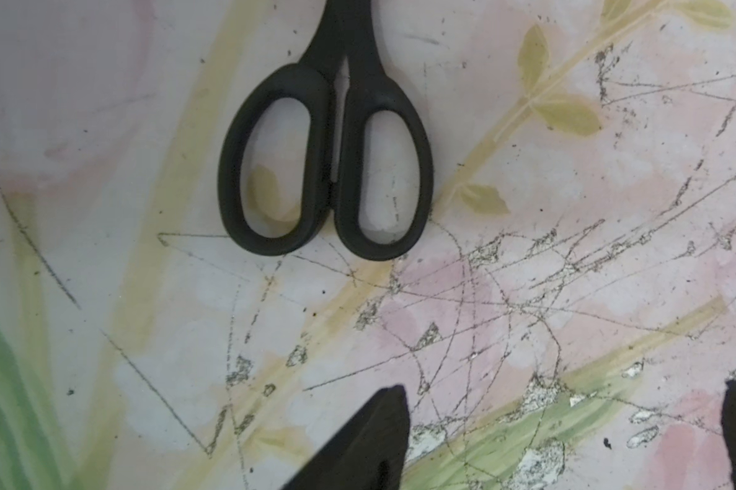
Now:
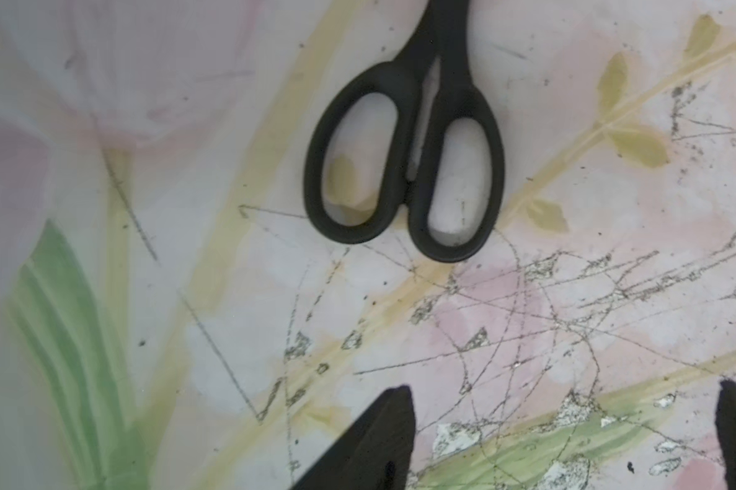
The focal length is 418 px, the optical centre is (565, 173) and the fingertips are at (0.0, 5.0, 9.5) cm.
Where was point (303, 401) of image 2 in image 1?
[253, 426]
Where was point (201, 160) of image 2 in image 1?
[110, 193]
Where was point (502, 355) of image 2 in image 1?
[457, 348]
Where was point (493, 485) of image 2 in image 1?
[467, 483]
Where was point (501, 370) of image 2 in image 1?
[458, 363]
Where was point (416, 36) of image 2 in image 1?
[319, 36]
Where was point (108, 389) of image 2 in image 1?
[40, 446]
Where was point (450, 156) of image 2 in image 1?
[373, 152]
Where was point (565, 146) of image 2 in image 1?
[493, 126]
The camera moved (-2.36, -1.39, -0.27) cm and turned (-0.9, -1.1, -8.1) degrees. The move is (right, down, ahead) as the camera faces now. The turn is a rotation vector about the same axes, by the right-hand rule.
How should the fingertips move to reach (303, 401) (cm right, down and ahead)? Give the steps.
In image 1: (253, 426)
Lens distortion: small
With the camera's turn undone = (253, 426) rotated by (0.9, 1.1, 8.1) degrees = (237, 369)
Shift in x = 237 − 303 = -66 px
Pixels from centre = 237 − 565 = -328 px
Depth = (focal length × move right − pixels from centre × move ahead) ÷ shift = (418 × (-2.36) − (-328) × (-0.27)) ÷ (-66) = (-986.48 − 88.56) ÷ (-66) = -1075.04 ÷ (-66) = 16.3 cm
Right of the camera ≈ -10.2 cm
Down from the camera ≈ 8.4 cm
From the fingertips = (right, down, depth) − fingertips = (-10.2, 8.4, 16.3) − (0.0, 5.0, 9.5) = (-10.2, 3.4, 6.8) cm
If I closed now, would that point be between the fingertips? no
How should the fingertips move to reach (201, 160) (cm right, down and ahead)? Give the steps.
In image 1: (110, 193)
Lens distortion: small
With the camera's turn undone = (110, 193) rotated by (0.9, 1.1, 8.1) degrees = (129, 124)
Shift in x = 129 − 201 = -72 px
Pixels from centre = 129 − 565 = -436 px
Depth = (focal length × move right − pixels from centre × move ahead) ÷ shift = (418 × (-2.36) − (-436) × (-0.27)) ÷ (-72) = (-986.48 − 117.72) ÷ (-72) = -1104.2 ÷ (-72) = 15.3 cm
Right of the camera = (x − centre x) × depth ÷ focal length = (201 − 565) × 15.3 ÷ 418 = -13.3 cm
Down from the camera = (y − centre y) × depth ÷ focal length = (160 − 173) × 15.3 ÷ 418 = -0.5 cm
From the fingertips = (right, down, depth) − fingertips = (-13.3, -0.5, 15.3) − (0.0, 5.0, 9.5) = (-13.3, -5.5, 5.8) cm
If I closed now, would that point be between the fingertips? no
